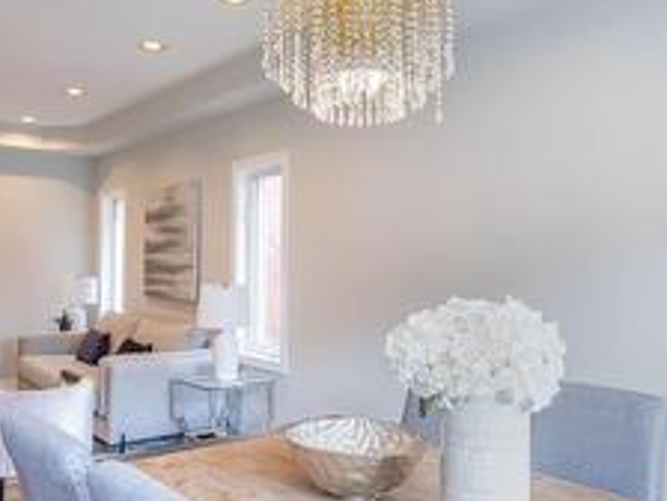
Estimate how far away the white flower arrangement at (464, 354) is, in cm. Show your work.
Opposite edges: (384, 345), (565, 359)
Actual span ≈ 35.6 cm
Apparent span = √((565 − 384)² + (359 − 345)²) = 182 px
Focal length ≈ 680 px
Depth = focal length × actual span ÷ apparent span = 680 × 35.6 ÷ 182 = 133.0 cm
